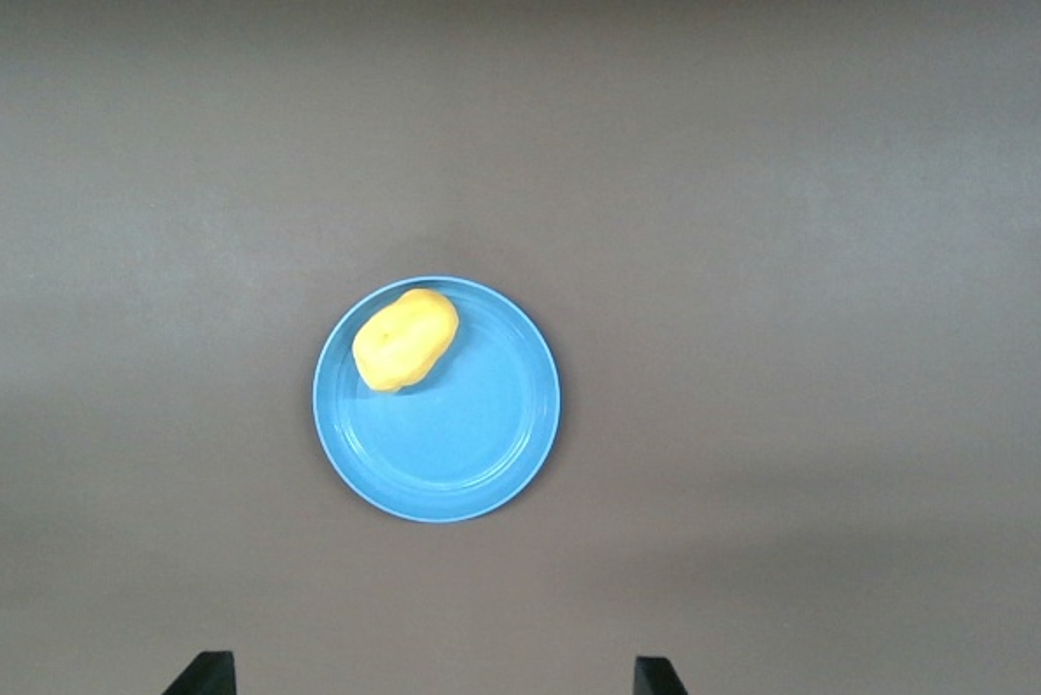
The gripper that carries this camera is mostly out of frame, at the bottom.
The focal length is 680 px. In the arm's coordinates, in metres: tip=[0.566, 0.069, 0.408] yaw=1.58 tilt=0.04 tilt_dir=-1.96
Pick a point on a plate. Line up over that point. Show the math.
Plate: pixel (466, 438)
Spot straight below the gripper: (486, 446)
Error right in the picture ≈ -0.017 m
Error up in the picture ≈ 0.007 m
Picture right, in the arm's axes = (cos(yaw), sin(yaw)) = (cos(1.58), sin(1.58)) = (-0.009, 1.000)
Picture up, in the arm's axes = (-sin(yaw), cos(yaw)) = (-1.000, -0.009)
Move = error right * picture right + error up * picture up = -0.017 * (-0.009, 1.000) + 0.007 * (-1.000, -0.009) = (-0.007, -0.017) m
Target = tip + move = (0.566, 0.069) + (-0.007, -0.017) = (0.559, 0.052) m
Length of the move = sqrt((-0.007)^2 + (-0.017)^2) = 0.018 m
Lined up before the move (within 0.02 m)? 0.018 < 0.02, so yes
